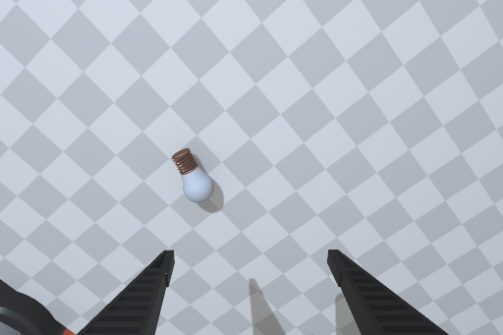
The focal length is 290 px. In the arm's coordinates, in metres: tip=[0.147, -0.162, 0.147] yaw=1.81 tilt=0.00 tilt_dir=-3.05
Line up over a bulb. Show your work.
Bulb: pixel (194, 177)
Where the gripper would land: (241, 175)
Offset right in the picture ≈ -0.033 m
Offset up in the picture ≈ 0.007 m
Picture right, in the arm's axes = (cos(yaw), sin(yaw)) = (cos(1.81), sin(1.81)) = (-0.237, 0.972)
Picture up, in the arm's axes = (-sin(yaw), cos(yaw)) = (-0.972, -0.237)
Move = offset right × picture right + offset up × picture up = -0.033 × (-0.237, 0.972) + 0.007 × (-0.972, -0.237) = (0.001, -0.034) m
New position = tip + move = (0.147, -0.162) + (0.001, -0.034) = (0.148, -0.196) m
Distance to move = √(0.001² + (-0.034)²) = 0.034 m
Lined up before the move (within 0.02 m)? 0.034 ≥ 0.02, so no
